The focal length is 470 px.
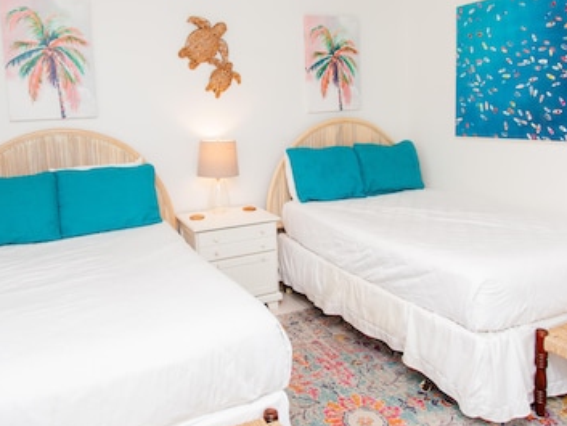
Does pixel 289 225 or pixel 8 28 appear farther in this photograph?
pixel 289 225

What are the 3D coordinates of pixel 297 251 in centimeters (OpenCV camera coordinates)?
(9, 25, 326)

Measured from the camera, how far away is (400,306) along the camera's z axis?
2406mm

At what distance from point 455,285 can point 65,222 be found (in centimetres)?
202

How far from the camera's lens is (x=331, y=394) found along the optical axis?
91.1 inches

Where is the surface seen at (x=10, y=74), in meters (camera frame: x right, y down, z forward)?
(-1.65, -0.84, 2.69)

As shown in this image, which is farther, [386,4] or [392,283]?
[386,4]

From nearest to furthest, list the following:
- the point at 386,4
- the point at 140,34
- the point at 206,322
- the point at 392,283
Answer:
the point at 206,322
the point at 392,283
the point at 140,34
the point at 386,4

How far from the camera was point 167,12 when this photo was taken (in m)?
3.02

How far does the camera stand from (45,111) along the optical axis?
9.21ft

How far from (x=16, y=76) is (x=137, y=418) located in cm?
225

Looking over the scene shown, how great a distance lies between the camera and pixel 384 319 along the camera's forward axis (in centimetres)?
252

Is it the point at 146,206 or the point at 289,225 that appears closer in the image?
the point at 146,206

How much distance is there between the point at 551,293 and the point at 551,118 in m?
1.34

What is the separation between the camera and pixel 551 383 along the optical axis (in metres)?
2.18

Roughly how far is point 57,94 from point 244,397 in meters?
2.21

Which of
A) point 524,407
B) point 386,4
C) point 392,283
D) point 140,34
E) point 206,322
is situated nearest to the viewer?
point 206,322

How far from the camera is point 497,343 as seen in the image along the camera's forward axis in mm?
2014

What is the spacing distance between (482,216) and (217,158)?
170 cm

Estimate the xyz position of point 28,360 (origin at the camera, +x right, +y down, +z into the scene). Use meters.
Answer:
(-0.74, 0.42, 1.38)

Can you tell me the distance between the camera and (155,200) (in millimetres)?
2826

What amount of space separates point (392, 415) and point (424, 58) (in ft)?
9.23

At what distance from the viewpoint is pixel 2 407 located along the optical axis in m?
1.27
